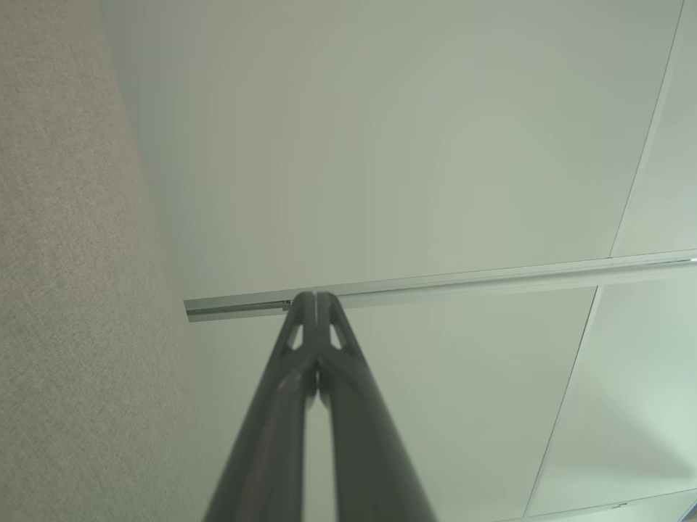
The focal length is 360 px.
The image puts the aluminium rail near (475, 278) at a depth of 87.9 centimetres.
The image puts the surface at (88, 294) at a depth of 23.7 centimetres.
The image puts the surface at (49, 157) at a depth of 21.5 centimetres.
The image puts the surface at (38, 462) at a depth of 16.8 centimetres.
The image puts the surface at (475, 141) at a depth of 74.1 centimetres.
